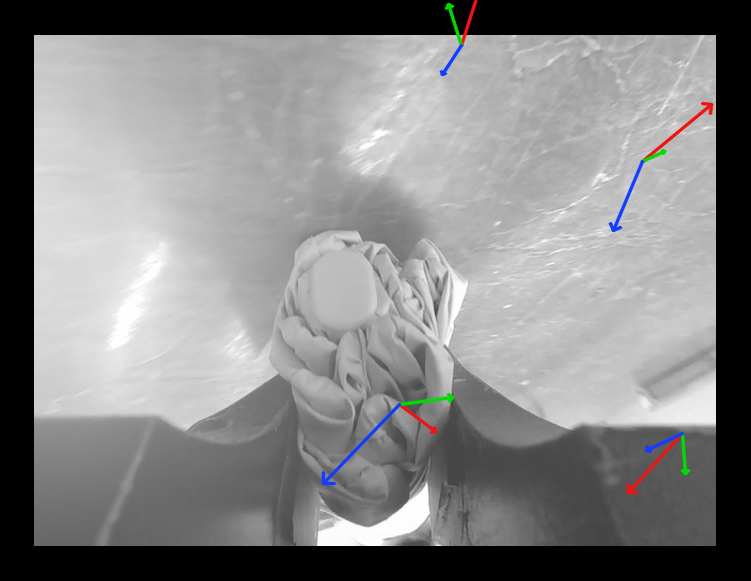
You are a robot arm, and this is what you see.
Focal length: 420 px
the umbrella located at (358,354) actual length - 0.066 meters.
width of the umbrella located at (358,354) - 0.042 meters.
